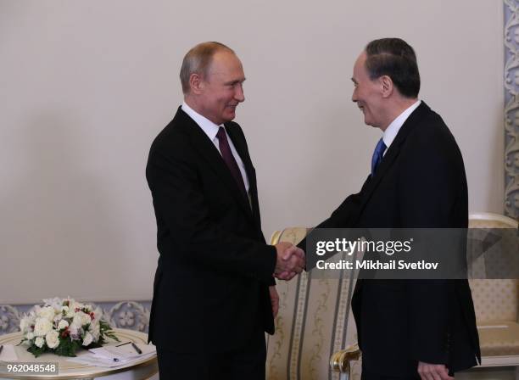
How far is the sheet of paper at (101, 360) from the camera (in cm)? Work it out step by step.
Opposite edges: (68, 357), (120, 366)
Real span ≈ 22.0 cm
Apparent span = √((120 - 68)² + (366 - 357)²) = 53 px
Focal length ≈ 720 px
Depth = focal length · real span / apparent span = 720 · 22.0 / 53 = 298.9 cm
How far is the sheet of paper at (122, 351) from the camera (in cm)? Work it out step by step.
Opposite edges: (89, 352), (153, 345)
Real span ≈ 27.9 cm
Apparent span = √((153 - 89)² + (352 - 345)²) = 64 px
Depth = focal length · real span / apparent span = 720 · 27.9 / 64 = 313.9 cm
